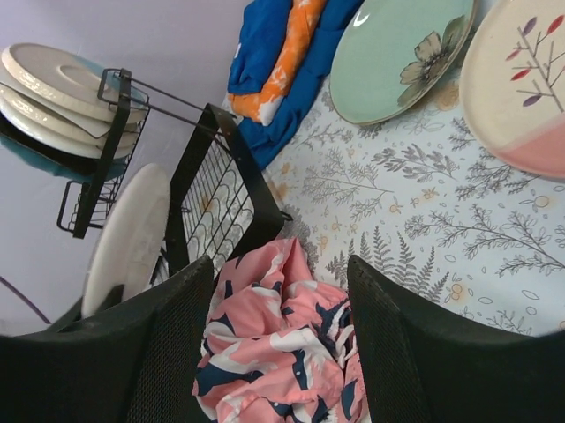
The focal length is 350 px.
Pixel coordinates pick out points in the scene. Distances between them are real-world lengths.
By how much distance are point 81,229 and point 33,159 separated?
14.1 centimetres

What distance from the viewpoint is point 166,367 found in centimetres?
8.8

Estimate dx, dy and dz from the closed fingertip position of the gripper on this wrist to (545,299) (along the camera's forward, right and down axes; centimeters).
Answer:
(9.3, 18.7, 4.0)

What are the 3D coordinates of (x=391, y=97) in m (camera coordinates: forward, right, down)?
(0.392, 0.123, -0.134)

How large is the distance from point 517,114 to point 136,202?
336mm

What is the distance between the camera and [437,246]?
31.7 centimetres

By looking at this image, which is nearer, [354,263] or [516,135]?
[354,263]

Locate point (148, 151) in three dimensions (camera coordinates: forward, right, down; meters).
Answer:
(0.877, -0.340, -0.163)

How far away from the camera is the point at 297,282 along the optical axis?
426 mm

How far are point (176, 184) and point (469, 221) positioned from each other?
700 mm

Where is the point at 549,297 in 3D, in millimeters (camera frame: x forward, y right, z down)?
(240, 187, 58)

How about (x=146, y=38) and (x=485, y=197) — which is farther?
(x=146, y=38)

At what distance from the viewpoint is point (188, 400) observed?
4.25 inches

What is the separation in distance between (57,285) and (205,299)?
964mm

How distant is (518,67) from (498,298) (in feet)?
0.63

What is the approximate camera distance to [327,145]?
0.48 m

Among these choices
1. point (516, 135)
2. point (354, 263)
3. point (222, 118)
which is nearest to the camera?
point (354, 263)

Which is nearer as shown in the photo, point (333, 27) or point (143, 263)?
point (143, 263)

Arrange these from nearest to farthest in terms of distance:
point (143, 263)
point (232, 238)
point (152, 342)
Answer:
point (152, 342) < point (143, 263) < point (232, 238)

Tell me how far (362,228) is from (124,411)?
35.1 centimetres

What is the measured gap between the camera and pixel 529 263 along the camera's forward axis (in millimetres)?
255

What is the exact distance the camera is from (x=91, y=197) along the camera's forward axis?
576 millimetres

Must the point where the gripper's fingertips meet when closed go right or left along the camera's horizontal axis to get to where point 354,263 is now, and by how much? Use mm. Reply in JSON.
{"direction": "right", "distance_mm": 29}

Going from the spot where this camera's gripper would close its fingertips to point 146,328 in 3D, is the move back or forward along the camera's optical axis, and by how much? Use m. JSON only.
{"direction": "back", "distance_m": 0.073}

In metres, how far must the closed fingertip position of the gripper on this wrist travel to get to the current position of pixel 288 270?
0.31

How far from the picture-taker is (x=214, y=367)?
37.4cm

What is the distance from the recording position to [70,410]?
55mm
